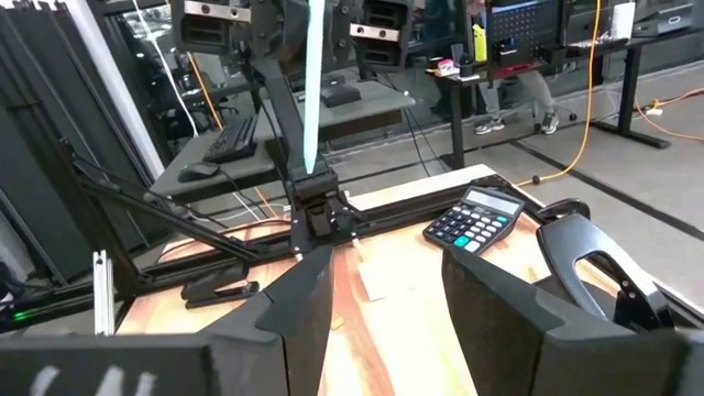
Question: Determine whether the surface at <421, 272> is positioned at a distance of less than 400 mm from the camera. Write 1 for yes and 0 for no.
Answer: 0

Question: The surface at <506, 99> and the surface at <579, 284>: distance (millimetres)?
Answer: About 3676 mm.

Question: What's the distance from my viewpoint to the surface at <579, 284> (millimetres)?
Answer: About 367 mm.

